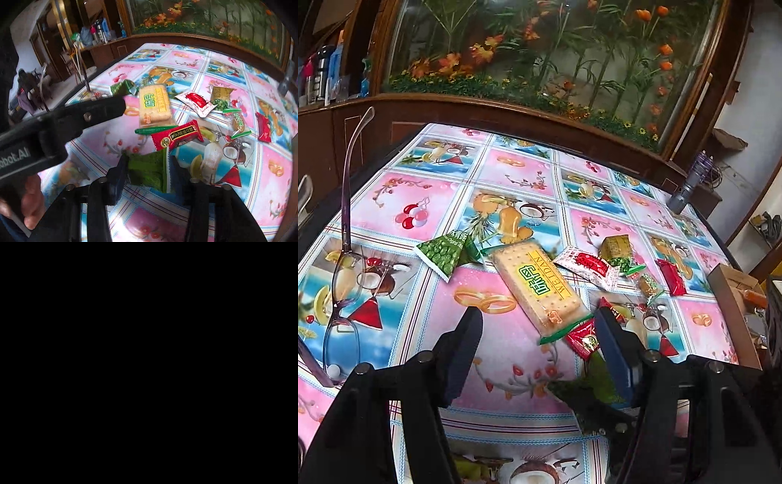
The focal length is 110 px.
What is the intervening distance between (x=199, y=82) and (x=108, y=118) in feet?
0.73

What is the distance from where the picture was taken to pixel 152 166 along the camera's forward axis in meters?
0.11

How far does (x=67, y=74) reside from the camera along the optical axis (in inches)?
99.15

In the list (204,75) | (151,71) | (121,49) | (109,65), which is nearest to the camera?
(204,75)

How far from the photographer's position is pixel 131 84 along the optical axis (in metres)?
0.21

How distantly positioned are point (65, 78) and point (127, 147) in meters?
3.70

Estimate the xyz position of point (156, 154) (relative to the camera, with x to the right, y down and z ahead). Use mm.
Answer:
(10, 28, 122)

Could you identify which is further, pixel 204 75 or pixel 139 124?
pixel 204 75

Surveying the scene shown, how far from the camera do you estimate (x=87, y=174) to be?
5.45 inches

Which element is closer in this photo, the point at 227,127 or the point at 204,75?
the point at 227,127

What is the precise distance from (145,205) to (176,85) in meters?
0.22

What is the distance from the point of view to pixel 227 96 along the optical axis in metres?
0.15

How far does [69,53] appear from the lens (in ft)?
4.50

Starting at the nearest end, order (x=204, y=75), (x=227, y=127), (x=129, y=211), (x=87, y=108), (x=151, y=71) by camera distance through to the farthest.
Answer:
(x=87, y=108), (x=129, y=211), (x=227, y=127), (x=204, y=75), (x=151, y=71)

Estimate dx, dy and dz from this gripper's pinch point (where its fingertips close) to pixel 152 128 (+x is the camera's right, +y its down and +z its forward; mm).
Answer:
(6, -37, 23)

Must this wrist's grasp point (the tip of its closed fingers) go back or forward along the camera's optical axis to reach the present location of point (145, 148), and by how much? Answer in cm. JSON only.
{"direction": "forward", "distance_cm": 2.2}

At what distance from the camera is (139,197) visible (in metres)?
0.11

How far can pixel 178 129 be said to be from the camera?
5.57 inches

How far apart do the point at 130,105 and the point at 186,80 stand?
0.453 feet

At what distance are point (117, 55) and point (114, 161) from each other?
1.42 metres

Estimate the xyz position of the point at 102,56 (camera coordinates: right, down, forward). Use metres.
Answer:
(-0.587, -0.939, 1.190)

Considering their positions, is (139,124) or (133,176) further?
(139,124)

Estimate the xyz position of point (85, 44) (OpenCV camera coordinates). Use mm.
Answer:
(-890, -1205, 1134)

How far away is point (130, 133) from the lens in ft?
0.56

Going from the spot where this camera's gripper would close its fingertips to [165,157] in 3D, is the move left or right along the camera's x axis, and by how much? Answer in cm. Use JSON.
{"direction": "right", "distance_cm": 1.8}

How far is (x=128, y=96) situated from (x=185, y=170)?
0.606 feet

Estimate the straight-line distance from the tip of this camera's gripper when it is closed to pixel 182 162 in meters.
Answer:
0.04
